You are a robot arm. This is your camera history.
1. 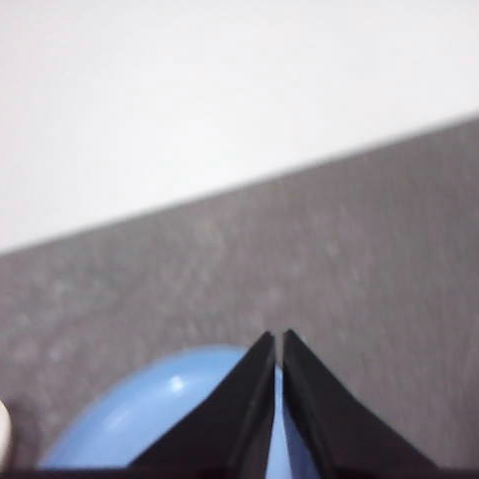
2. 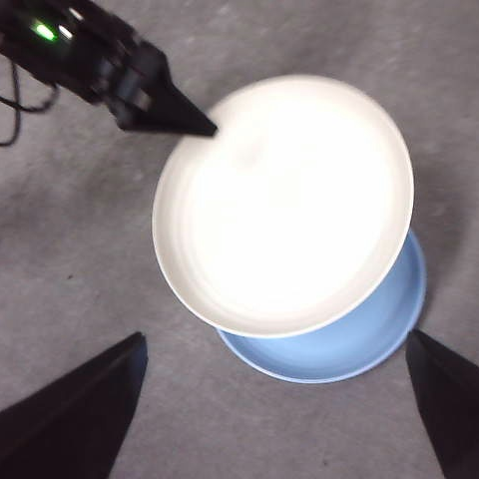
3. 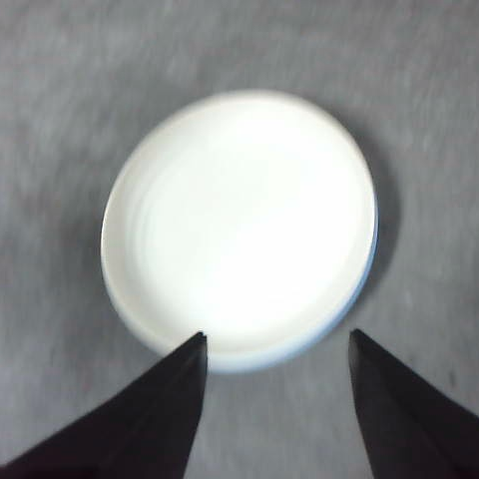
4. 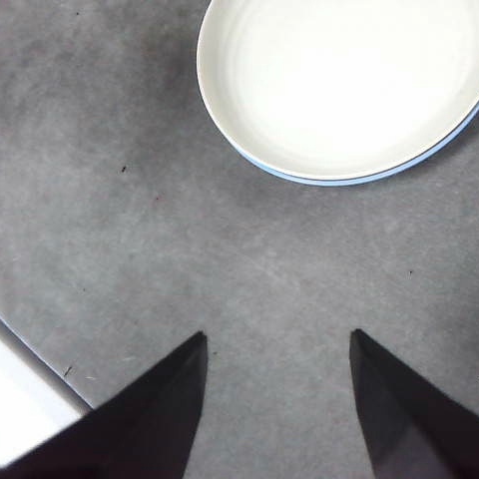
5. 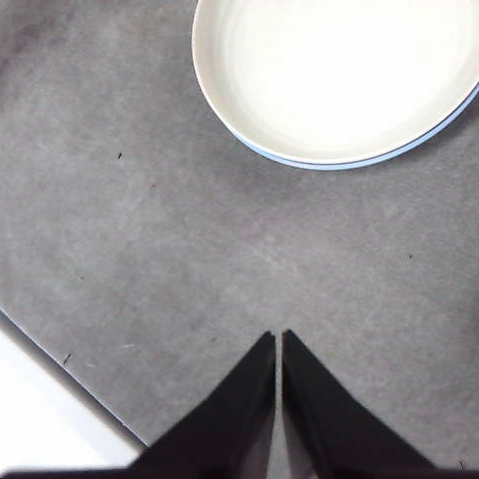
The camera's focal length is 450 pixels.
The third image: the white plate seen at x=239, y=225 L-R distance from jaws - 2.8 cm to the left.
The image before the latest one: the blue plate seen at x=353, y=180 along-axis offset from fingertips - 17.8 cm.
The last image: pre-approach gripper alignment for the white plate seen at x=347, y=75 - 4.8 cm to the right, 6.4 cm up.
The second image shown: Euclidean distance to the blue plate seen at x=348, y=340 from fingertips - 28.5 cm.
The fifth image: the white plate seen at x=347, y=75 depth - 30.8 cm.
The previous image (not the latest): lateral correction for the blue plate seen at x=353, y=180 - 4.9 cm to the right.
